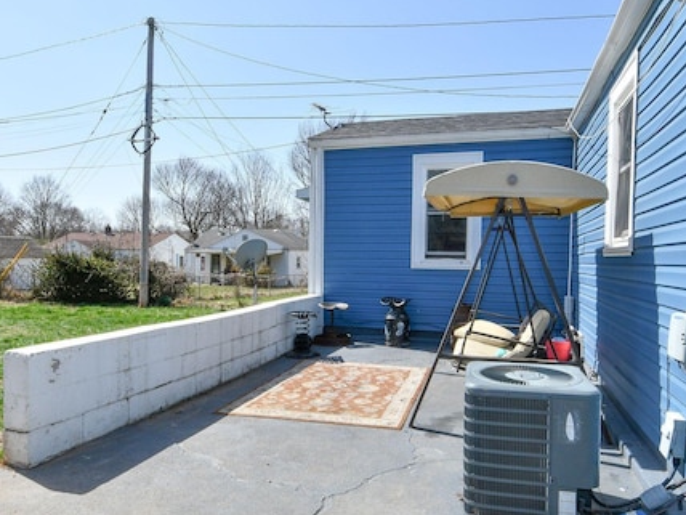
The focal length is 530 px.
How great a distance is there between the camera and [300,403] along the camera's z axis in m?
4.91

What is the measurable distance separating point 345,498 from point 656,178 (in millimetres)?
2987

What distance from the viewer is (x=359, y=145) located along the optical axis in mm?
8779

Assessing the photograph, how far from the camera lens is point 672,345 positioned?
2894mm

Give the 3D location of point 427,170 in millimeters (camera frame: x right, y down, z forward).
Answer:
(1368, -1386, 8506)

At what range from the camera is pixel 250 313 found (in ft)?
20.4

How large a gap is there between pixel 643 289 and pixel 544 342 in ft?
4.78

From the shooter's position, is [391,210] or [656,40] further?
[391,210]

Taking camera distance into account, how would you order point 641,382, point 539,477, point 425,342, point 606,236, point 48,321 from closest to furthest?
point 539,477 < point 641,382 < point 606,236 < point 425,342 < point 48,321

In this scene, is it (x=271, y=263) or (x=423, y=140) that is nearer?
(x=423, y=140)

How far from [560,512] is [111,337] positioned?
3271 millimetres

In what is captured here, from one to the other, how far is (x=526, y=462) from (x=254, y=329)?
4.16 metres

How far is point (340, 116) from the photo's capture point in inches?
665

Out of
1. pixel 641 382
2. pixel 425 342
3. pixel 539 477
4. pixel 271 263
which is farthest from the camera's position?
pixel 271 263

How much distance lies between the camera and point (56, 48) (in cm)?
1530

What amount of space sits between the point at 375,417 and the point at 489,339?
1.92 metres

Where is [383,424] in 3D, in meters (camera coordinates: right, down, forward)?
(0.35, 1.40, 4.35)

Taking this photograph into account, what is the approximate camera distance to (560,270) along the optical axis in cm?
801

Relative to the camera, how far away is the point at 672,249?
125 inches

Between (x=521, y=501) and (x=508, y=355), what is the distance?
2.45 m

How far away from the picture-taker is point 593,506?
9.45 feet

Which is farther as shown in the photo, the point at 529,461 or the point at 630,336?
the point at 630,336

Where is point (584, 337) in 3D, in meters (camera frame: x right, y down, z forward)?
(3.07, 1.02, 6.54)
